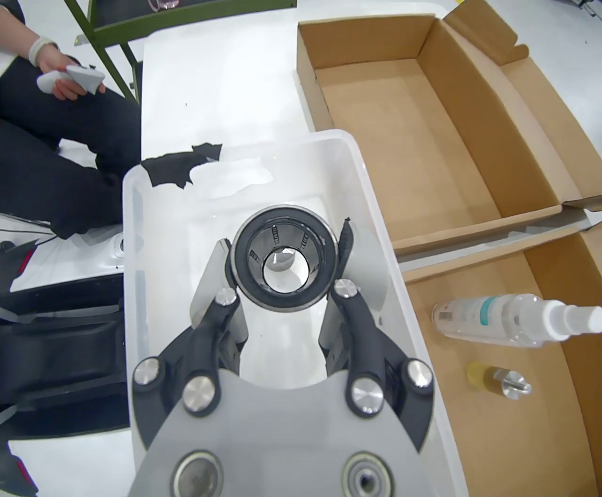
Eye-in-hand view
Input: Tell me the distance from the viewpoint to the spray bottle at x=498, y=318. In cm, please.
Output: 15.5 cm
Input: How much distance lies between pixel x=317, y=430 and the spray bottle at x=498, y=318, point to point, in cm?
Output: 18.0 cm
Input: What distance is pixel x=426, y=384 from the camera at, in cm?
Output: 6.3 cm
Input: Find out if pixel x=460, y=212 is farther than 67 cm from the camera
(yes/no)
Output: no
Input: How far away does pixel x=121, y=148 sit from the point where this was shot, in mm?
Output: 513 mm
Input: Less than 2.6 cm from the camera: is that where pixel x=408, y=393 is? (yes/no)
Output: no
